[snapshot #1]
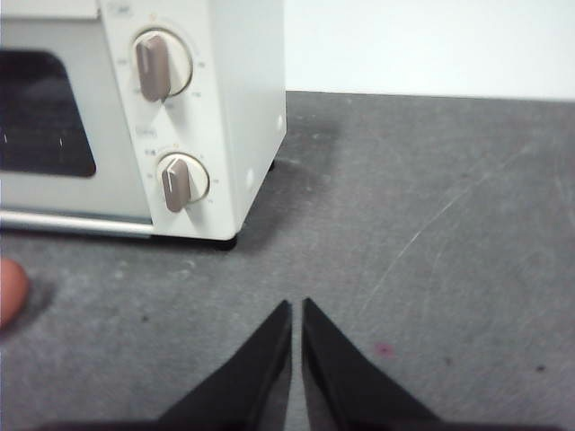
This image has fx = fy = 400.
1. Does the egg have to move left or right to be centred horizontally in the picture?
Right
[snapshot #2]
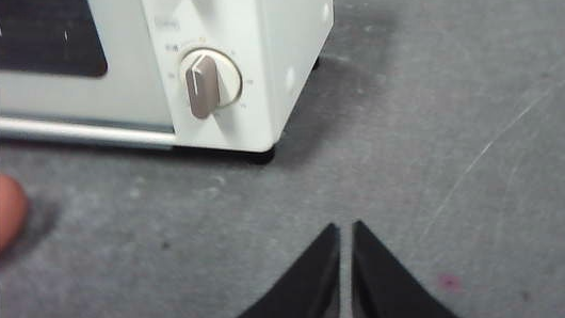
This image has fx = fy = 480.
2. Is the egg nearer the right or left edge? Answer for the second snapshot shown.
Left
